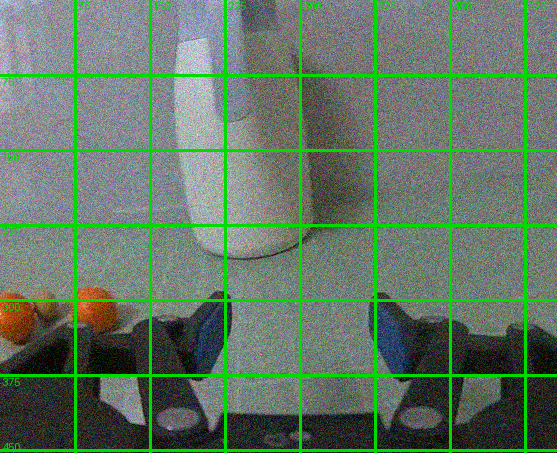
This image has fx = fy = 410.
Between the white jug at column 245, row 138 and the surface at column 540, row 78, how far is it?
41.9 cm
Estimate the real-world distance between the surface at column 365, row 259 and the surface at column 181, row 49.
25.5 cm
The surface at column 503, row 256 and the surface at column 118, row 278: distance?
36.3 cm
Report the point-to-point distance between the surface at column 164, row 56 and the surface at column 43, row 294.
29.4 cm
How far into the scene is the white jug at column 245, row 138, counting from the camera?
34.5 cm
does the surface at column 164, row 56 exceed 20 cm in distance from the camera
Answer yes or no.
Yes
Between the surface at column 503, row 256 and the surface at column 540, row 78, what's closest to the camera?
The surface at column 503, row 256
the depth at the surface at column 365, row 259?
36.7 cm
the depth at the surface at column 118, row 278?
38.1 cm
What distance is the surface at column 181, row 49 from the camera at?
34.4 cm
